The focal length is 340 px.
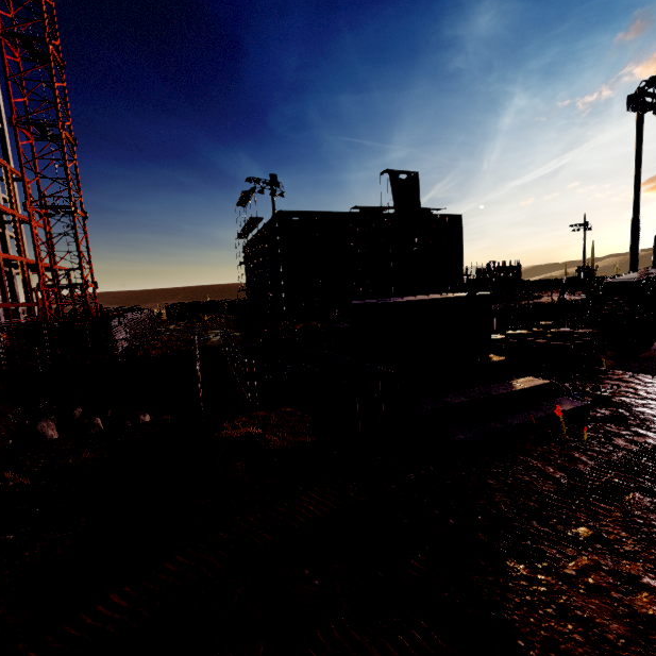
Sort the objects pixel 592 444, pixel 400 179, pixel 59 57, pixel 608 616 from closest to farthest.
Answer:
pixel 608 616 → pixel 592 444 → pixel 59 57 → pixel 400 179

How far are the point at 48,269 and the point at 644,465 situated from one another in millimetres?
53236

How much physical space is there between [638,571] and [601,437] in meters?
3.88

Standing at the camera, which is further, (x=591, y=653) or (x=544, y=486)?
(x=544, y=486)

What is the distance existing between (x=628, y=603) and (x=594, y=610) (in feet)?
1.33

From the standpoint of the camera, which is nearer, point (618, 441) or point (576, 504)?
point (576, 504)

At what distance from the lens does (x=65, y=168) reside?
22035mm

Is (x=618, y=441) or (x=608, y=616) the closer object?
(x=608, y=616)

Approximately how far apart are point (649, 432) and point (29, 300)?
41.6 meters

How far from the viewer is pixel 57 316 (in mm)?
24734

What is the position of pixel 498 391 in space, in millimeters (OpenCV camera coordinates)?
(4076, 1517, 8113)

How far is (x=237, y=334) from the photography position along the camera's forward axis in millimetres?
29760

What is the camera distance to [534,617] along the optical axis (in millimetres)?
3462

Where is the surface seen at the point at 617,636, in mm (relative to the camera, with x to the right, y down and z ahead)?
(2765, 2942, 3225)

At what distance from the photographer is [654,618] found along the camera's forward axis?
3367 millimetres

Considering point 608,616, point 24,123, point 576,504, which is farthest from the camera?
point 24,123

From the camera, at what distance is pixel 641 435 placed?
707cm

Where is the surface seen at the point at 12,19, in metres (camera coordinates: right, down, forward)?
(-20.47, -20.03, 22.26)

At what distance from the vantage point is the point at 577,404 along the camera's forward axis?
314 inches

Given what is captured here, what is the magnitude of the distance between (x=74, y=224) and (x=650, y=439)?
29362 mm

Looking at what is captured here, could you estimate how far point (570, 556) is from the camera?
164 inches

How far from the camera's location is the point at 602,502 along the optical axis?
5066 mm

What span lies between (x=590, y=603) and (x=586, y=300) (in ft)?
178
